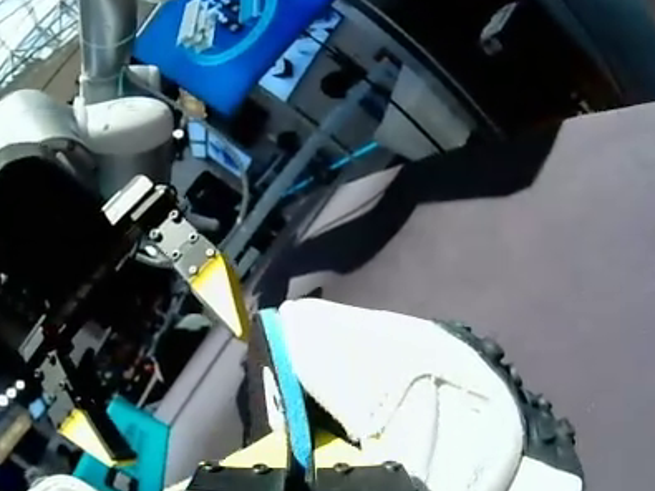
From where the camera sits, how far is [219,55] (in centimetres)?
134.2

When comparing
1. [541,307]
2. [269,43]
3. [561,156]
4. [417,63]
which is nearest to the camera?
[541,307]

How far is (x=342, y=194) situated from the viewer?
27.45 inches

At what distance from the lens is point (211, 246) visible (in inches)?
6.03

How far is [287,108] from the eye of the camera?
156.29 inches

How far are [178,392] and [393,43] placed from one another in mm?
1787

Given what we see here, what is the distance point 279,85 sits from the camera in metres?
3.85

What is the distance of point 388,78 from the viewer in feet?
7.92

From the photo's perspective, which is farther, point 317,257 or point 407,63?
point 407,63

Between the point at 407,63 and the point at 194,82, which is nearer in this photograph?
the point at 194,82

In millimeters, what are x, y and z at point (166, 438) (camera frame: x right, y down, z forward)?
(-325, 384, 578)

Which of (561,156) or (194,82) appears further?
(194,82)

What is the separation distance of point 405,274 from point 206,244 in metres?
0.20

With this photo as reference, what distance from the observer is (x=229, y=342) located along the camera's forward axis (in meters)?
0.67

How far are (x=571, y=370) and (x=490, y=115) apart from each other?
1866 millimetres

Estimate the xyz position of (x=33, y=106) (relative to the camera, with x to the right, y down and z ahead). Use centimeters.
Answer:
(-25.4, -13.8, 21.4)

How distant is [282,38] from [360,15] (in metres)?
0.48

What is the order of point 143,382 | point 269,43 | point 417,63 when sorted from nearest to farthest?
point 269,43, point 417,63, point 143,382

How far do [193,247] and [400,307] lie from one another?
0.18 meters

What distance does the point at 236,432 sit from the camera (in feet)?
1.21

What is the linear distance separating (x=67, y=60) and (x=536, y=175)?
581.7 cm

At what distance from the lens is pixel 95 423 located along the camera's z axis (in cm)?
12.3

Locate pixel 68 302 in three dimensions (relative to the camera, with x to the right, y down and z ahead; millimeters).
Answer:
(-149, 28, 161)
